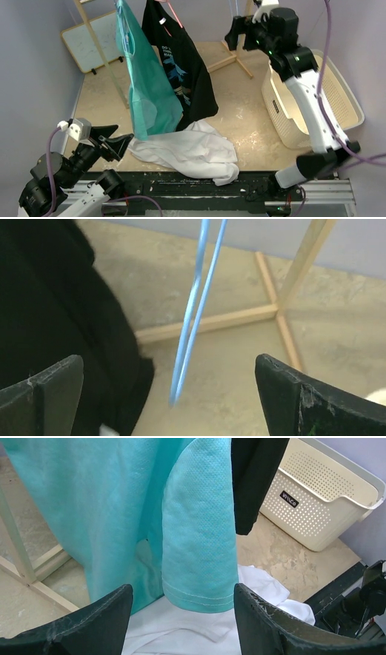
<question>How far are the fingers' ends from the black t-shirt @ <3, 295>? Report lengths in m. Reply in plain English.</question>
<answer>Close to 0.232 m.</answer>
